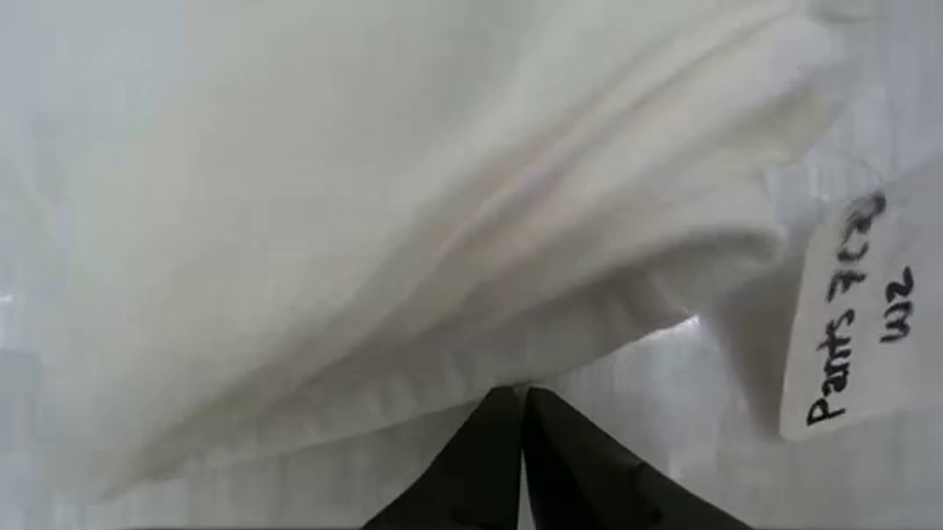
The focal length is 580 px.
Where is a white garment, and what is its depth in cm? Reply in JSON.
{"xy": [380, 200], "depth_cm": 11.1}
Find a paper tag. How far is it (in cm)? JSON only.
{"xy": [891, 330], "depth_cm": 10.4}
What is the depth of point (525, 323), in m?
0.112
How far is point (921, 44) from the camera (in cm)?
10.6
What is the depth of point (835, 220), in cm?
10.5
